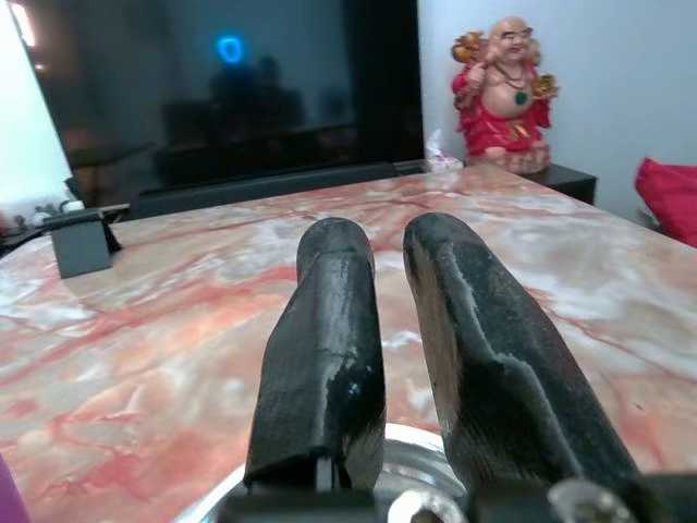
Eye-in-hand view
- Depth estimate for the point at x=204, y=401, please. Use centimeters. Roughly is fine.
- The camera is 31 centimeters from the point at x=204, y=401.
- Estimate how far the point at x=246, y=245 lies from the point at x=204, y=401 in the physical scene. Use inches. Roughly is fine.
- approx 12 inches
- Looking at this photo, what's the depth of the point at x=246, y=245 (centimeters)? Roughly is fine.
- Approximately 59 centimeters.
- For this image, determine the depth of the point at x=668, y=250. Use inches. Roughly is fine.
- Somewhere near 17 inches.
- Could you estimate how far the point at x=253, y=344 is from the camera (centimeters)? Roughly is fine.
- Somewhere near 37 centimeters.
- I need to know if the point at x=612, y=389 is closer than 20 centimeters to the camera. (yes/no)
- No.
